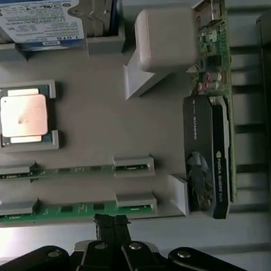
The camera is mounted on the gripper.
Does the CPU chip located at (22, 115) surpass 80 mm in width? No
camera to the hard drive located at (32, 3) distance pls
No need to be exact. About 0.17 m
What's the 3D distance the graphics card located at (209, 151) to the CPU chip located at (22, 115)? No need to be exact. About 0.16 m
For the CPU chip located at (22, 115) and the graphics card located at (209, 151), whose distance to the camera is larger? The CPU chip
